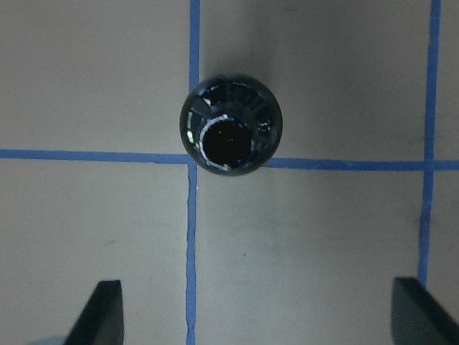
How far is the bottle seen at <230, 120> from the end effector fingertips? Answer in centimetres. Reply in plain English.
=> Measured at the fingertips, my distance to the bottle seen at <230, 120> is 12.1 centimetres.
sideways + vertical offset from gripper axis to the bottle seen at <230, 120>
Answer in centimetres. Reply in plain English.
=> The alignment correction needed for the bottle seen at <230, 120> in the tool frame is 0.6 centimetres to the left and 5.3 centimetres up.
